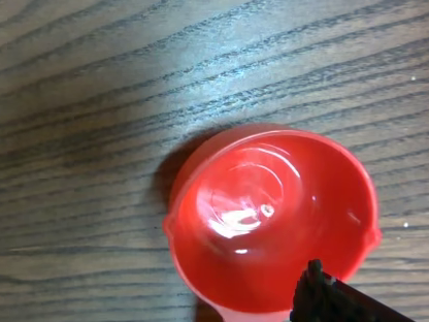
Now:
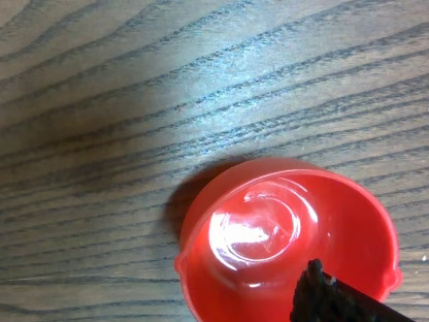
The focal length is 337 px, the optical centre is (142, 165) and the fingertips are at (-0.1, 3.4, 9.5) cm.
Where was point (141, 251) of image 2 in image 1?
[131, 220]
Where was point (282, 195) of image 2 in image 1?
[268, 162]
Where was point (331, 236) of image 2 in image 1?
[316, 200]
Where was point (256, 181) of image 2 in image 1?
[241, 142]
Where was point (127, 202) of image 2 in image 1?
[117, 172]
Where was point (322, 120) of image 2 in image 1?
[308, 89]
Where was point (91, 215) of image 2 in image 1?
[81, 185]
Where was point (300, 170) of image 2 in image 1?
[284, 133]
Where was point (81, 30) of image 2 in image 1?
out of view
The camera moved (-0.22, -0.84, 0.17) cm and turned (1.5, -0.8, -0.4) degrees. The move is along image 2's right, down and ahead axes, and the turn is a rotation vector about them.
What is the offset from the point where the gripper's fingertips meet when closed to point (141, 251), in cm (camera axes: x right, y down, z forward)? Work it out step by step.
In image 1: (131, 220)
Lens distortion: small
Without the rotation = (131, 220) rotated by (-1.5, 0.8, 0.4) degrees = (135, 229)
Disparity in y = 229 − 251 = -22 px
Pixels from centre = 229 − 165 = 64 px
Depth = (focal length × move down − pixels from centre × move ahead) ÷ disparity = (337 × (-0.84) − 64 × 0.17) ÷ (-22) = (-283.08 − 10.88) ÷ (-22) = -293.96 ÷ (-22) = 13.4 cm
Right of the camera = (x − centre x) × depth ÷ focal length = (141 − 142) × 13.4 ÷ 337 = 0.0 cm
Down from the camera = (y − centre y) × depth ÷ focal length = (251 − 165) × 13.4 ÷ 337 = 3.4 cm
Offset = (right, down, depth) − fingertips = (0.0, 3.4, 13.4) − (-0.1, 3.4, 9.5) = (0.1, 0.0, 3.9) cm
Between the fingers? no
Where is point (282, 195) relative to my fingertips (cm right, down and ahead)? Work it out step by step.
In image 1: (268, 162)
Lens distortion: small
Without the rotation = (268, 162) rotated by (-1.5, 0.8, 0.4) degrees = (273, 172)
Disparity in y = 172 − 195 = -23 px
Pixels from centre = 172 − 165 = 7 px
Depth = (focal length × move down − pixels from centre × move ahead) ÷ disparity = (337 × (-0.84) − 7 × 0.17) ÷ (-23) = (-283.08 − 1.19) ÷ (-23) = -284.27 ÷ (-23) = 12.4 cm
Right of the camera = (x − centre x) × depth ÷ focal length = (282 − 142) × 12.4 ÷ 337 = 5.2 cm
Down from the camera = (y − centre y) × depth ÷ focal length = (195 − 165) × 12.4 ÷ 337 = 1.1 cm
Offset = (right, down, depth) − fingertips = (5.2, 1.1, 12.4) − (-0.1, 3.4, 9.5) = (5.3, -2.3, 2.9) cm
Between the fingers? no
